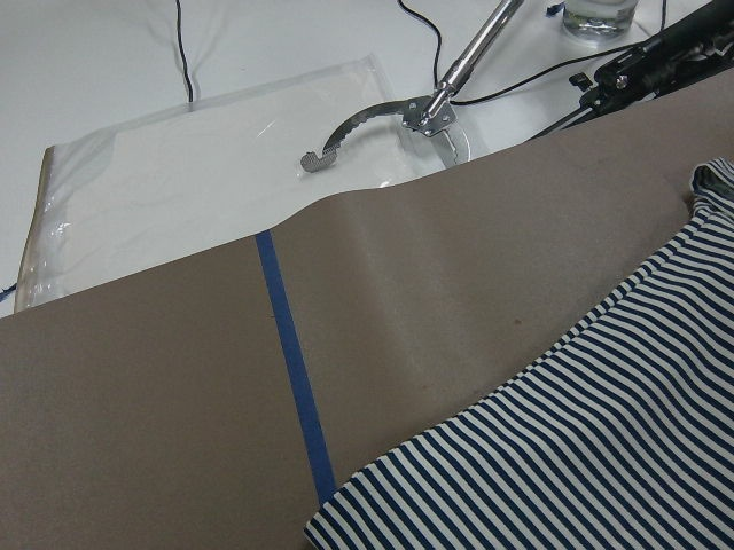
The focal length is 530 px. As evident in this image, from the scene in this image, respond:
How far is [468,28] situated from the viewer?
586mm

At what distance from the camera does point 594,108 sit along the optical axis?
1.482 ft

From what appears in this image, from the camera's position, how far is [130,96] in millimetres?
604

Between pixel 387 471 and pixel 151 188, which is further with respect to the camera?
pixel 151 188

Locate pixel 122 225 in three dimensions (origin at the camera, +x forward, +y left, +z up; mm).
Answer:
(501, 231, 50)

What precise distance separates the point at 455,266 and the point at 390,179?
0.649 feet

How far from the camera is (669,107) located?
1.137 ft

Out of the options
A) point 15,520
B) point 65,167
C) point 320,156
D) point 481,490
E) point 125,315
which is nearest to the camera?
point 481,490

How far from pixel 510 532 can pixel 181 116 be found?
518mm

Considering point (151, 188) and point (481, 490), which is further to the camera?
point (151, 188)

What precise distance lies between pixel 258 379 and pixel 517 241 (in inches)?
6.60

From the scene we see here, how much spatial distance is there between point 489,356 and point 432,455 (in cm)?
6.2

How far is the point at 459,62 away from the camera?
50.6cm

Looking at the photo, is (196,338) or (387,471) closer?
(387,471)

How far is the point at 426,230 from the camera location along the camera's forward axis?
325 millimetres

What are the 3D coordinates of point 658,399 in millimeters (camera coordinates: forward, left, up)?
(238, -130, -54)

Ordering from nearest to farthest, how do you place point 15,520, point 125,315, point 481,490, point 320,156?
point 481,490 → point 15,520 → point 125,315 → point 320,156

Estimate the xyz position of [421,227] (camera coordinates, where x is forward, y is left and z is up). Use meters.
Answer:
(0.327, -0.033, 0.031)

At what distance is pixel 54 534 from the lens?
265 millimetres

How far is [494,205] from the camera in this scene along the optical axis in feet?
1.075

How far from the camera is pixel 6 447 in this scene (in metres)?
0.293

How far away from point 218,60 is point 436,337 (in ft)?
1.583
